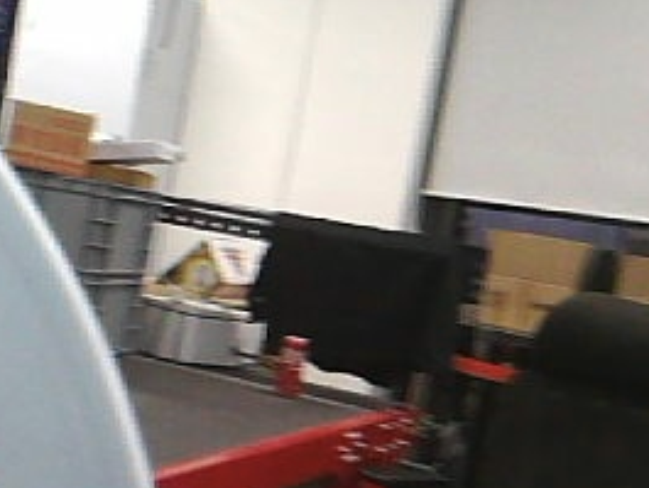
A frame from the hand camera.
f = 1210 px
(1) The point at 623,324 is less than 300 cm from camera, true?
Solution: yes
(2) The point at 557,457 is less than 100 cm from camera, true?
Solution: no
(3) The point at 62,457 is less than 6 cm from camera, true?
Solution: no
(4) The point at 535,427 is less than 500 cm from camera, true?
Solution: yes
(5) What's the straight distance from the point at 62,457 over to the point at 623,324? Use centimeters.
Solution: 211
